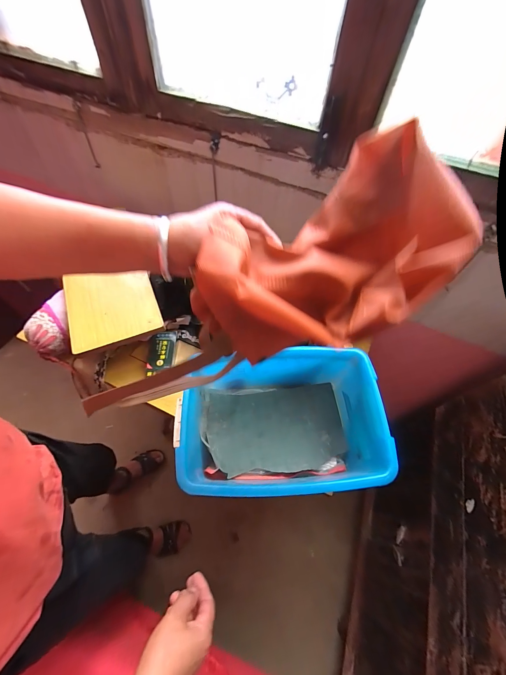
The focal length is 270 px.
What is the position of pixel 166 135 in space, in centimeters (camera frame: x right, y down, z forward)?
(-19.0, -44.0, 59.0)

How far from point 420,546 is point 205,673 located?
60.6 centimetres

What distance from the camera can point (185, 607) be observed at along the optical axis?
350 mm

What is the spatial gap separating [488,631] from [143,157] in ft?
3.696

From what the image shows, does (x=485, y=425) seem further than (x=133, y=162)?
No

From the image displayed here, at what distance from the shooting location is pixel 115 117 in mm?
601

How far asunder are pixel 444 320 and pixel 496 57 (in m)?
0.446

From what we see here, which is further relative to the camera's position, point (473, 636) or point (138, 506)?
point (138, 506)

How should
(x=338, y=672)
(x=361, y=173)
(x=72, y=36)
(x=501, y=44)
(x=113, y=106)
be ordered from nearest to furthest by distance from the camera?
1. (x=361, y=173)
2. (x=501, y=44)
3. (x=72, y=36)
4. (x=113, y=106)
5. (x=338, y=672)

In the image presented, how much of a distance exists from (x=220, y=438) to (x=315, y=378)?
226 mm

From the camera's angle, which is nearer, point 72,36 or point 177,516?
point 72,36

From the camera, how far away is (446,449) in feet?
2.201

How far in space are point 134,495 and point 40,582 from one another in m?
0.950

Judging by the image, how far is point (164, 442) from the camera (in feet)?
3.905

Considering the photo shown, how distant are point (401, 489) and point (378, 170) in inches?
36.56

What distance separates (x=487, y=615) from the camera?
1.427 ft

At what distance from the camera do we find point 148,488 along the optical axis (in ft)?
3.689

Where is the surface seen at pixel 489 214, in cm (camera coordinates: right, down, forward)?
(39.4, -20.4, 45.1)

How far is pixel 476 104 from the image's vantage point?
443 mm

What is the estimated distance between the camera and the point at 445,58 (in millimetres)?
391

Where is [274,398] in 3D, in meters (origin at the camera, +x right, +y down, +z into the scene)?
(0.047, 0.128, 0.573)

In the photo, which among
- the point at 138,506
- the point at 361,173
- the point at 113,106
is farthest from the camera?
the point at 138,506

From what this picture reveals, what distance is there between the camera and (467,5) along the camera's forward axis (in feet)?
1.141
